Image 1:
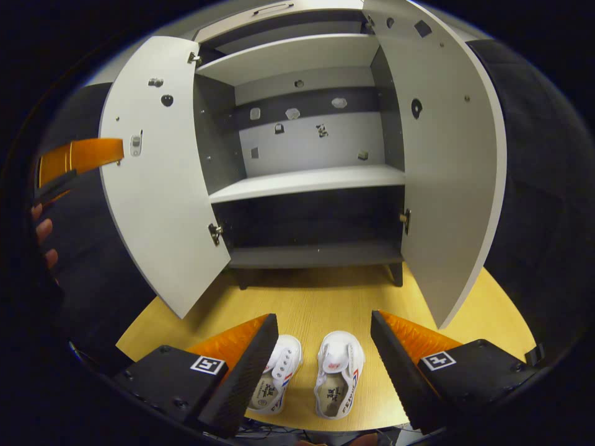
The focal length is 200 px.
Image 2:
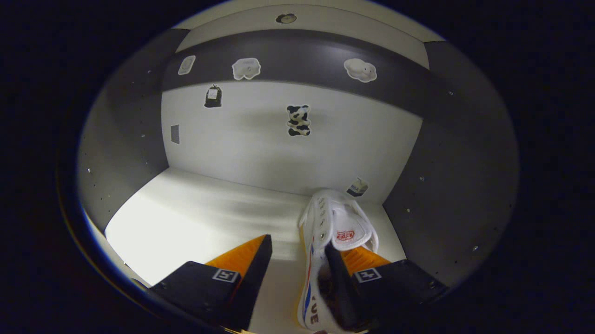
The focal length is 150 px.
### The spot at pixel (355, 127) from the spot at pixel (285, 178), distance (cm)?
14.8

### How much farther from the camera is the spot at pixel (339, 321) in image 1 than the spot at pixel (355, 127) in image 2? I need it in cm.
19.9

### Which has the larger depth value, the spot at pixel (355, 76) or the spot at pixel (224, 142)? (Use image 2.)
spot at pixel (224, 142)

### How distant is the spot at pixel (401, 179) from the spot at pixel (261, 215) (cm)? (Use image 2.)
24.9

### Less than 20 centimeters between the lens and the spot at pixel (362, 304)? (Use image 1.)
nope

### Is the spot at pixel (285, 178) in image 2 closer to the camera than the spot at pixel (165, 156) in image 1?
yep

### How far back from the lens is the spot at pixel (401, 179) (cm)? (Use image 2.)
22.3

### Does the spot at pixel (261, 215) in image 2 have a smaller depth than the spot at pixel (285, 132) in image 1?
yep

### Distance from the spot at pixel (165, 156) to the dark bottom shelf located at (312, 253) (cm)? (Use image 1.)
41.7

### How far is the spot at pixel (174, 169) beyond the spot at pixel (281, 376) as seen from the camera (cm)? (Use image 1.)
9.9

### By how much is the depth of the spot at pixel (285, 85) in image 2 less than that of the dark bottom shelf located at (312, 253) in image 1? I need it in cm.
29.7

